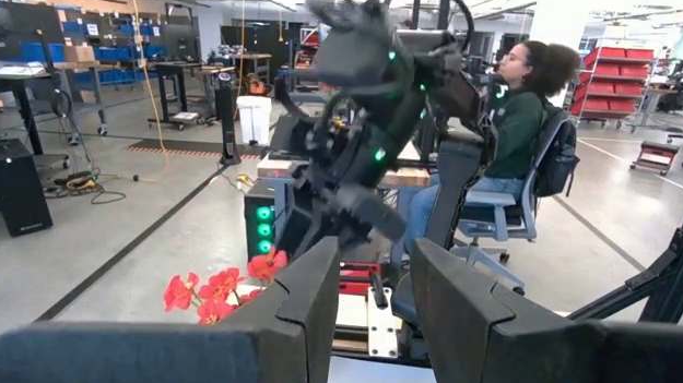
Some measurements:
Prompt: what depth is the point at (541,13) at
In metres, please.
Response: 3.995

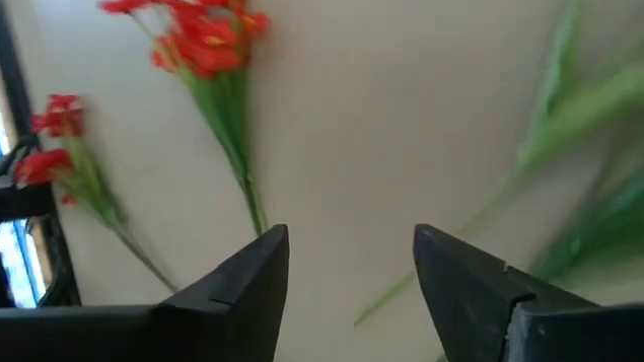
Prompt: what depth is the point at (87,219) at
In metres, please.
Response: 0.505

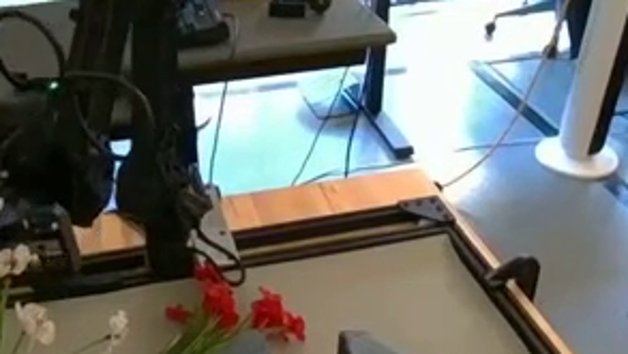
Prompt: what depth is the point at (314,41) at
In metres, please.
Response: 1.183

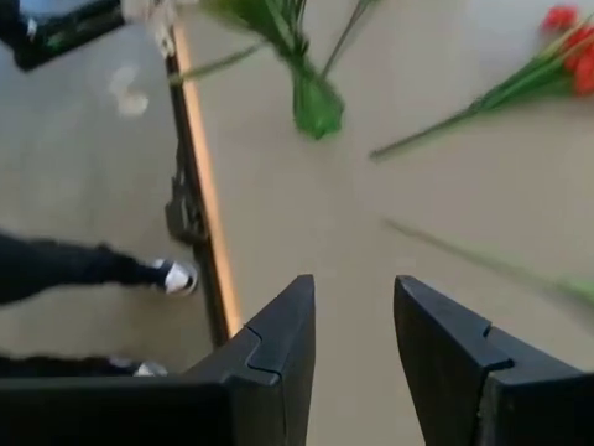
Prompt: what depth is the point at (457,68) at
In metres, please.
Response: 0.485

